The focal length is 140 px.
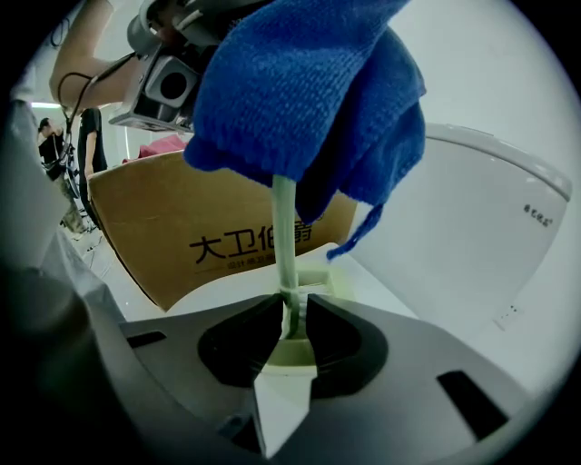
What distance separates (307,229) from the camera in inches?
17.76

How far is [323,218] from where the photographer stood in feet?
1.503

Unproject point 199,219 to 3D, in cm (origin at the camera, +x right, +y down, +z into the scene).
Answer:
(-21.6, -1.9, 28.3)

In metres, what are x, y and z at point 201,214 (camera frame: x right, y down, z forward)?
(-0.210, -0.029, 0.281)

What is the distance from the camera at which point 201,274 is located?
34.0cm

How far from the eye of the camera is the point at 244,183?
11.59 inches

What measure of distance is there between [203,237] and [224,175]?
15.9cm

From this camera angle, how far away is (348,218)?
50.2 centimetres

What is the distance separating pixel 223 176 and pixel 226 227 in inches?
4.83

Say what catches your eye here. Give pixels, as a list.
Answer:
- cloth (309, 92)

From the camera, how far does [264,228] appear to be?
0.366 meters

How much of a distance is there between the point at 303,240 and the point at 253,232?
0.182 m

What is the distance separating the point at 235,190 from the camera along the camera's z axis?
293 mm

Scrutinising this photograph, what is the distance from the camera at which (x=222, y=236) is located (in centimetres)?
32.6

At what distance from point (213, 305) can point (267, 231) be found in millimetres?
224
